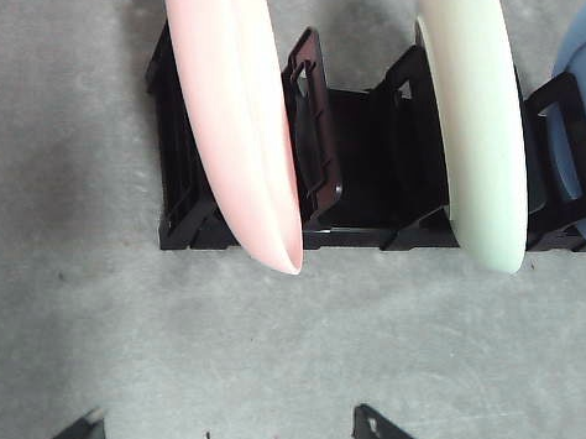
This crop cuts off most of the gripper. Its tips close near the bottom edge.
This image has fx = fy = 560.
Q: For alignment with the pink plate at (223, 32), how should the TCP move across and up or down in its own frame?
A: 4 millimetres left, then 88 millimetres up.
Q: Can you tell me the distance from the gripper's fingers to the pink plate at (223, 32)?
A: ~164 millimetres.
